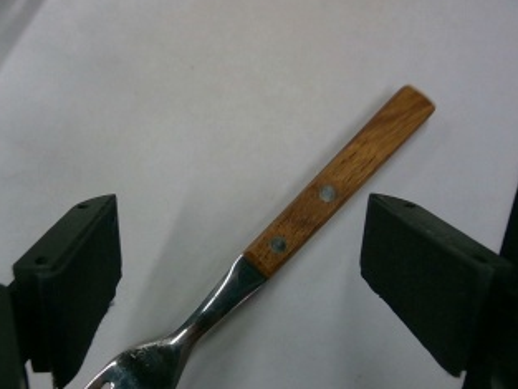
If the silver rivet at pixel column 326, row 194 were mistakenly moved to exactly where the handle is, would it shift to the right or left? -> Right
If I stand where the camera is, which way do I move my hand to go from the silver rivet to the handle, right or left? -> Right
